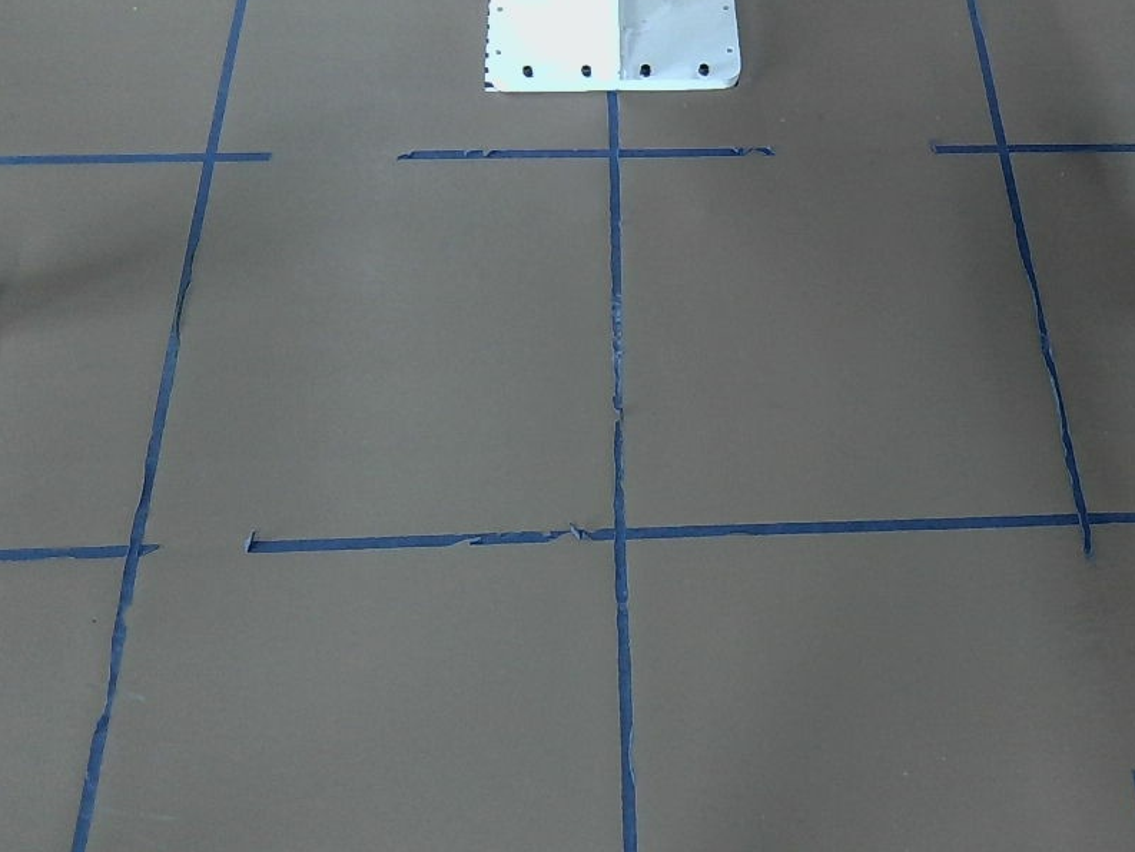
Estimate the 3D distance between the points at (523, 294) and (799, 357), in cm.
26.5
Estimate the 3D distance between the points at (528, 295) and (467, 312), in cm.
5.9
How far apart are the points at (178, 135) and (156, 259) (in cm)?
14.3
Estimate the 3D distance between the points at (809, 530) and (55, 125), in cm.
83.7
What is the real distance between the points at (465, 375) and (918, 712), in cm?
48.1
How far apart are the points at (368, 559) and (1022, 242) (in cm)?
67.9
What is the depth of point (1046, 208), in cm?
99.5
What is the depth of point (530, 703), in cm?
77.8
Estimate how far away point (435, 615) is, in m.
0.804
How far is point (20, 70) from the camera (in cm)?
100.8
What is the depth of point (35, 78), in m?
1.004
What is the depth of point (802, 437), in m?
0.882
